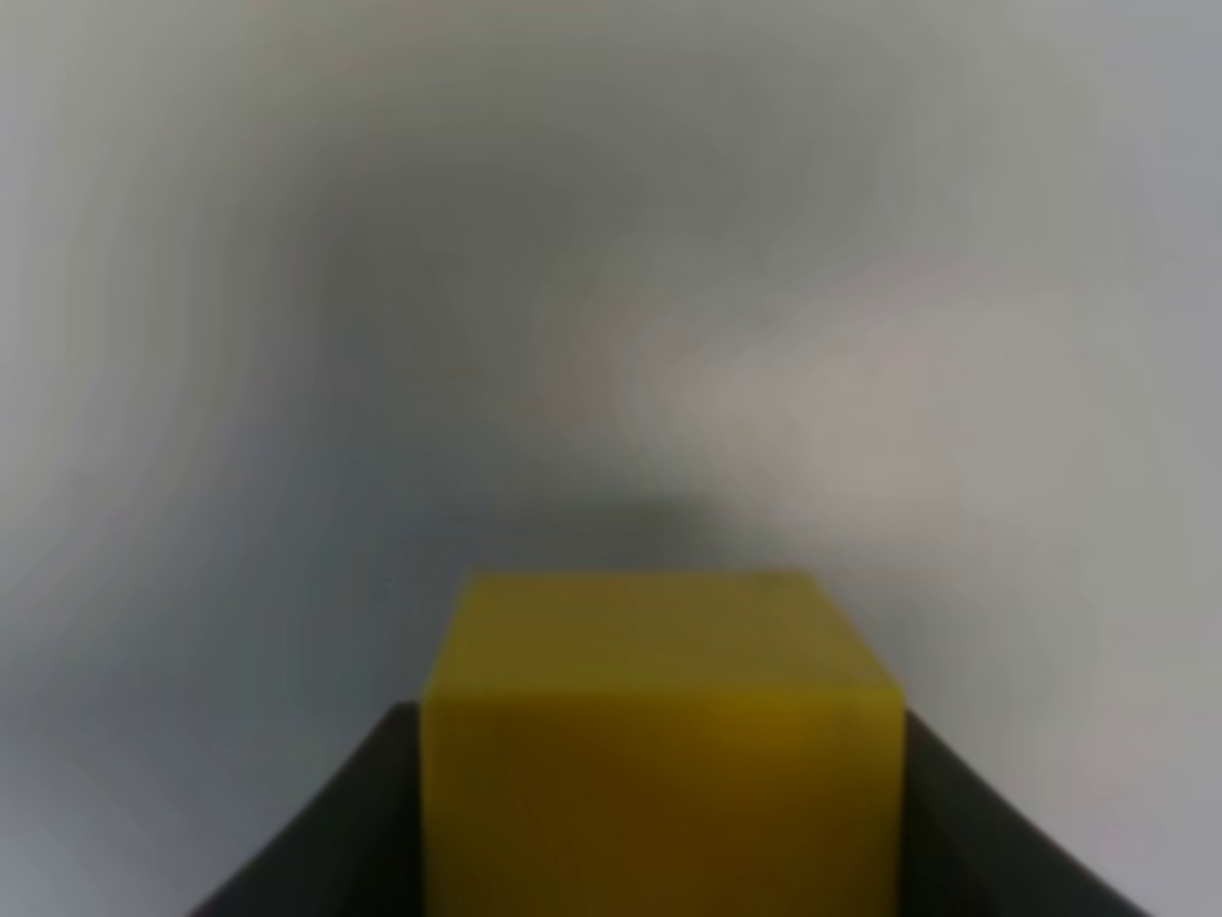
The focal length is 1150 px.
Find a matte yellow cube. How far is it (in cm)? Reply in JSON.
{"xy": [652, 744], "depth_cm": 9.9}
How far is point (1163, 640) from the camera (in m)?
0.184
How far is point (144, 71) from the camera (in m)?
0.170
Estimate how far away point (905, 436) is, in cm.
17.9
